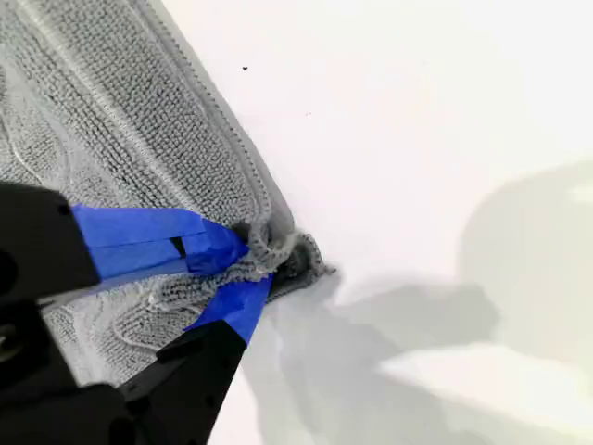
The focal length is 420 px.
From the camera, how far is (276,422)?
16.2 centimetres

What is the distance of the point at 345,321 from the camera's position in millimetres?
143

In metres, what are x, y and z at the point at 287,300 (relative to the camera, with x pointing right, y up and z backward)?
(-0.004, -0.028, -0.151)

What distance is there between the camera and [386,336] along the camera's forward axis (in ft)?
0.452

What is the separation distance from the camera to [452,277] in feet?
0.411

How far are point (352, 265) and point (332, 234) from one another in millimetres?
12

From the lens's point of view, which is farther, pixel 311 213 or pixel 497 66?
pixel 311 213

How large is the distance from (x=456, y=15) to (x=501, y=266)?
0.231 ft

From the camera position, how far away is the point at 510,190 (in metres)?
0.115

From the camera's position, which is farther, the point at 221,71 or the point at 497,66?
the point at 221,71

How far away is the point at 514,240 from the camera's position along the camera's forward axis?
4.59 inches

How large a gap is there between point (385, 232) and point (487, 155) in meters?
0.036

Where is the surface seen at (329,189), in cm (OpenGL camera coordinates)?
(1.0, 1.1, -13.8)

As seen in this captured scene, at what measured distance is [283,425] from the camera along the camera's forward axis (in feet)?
0.526

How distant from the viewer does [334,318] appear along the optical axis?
145mm

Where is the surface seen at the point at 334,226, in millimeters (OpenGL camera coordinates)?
(12, -2, -139)

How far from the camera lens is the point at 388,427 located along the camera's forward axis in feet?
0.467

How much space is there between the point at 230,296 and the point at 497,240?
0.253 feet

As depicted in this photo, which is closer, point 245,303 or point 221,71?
point 245,303

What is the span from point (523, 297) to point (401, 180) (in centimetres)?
4.8
